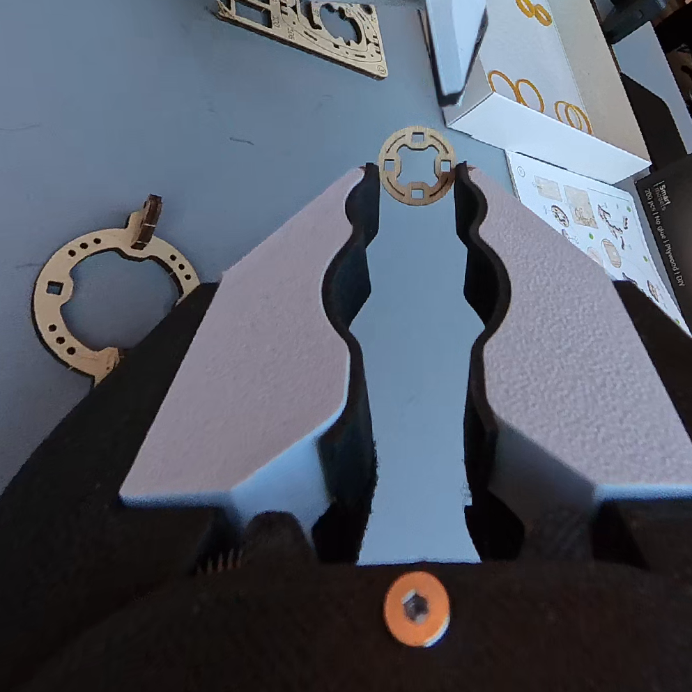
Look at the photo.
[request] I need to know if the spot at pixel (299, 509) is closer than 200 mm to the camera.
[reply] yes
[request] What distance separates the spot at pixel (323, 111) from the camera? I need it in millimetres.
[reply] about 219 mm
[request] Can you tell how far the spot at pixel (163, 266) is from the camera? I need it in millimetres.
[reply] about 169 mm
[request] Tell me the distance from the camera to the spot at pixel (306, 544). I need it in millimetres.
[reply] about 65 mm
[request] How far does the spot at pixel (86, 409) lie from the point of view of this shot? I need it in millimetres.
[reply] about 83 mm
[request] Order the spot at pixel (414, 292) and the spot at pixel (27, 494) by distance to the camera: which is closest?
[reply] the spot at pixel (27, 494)
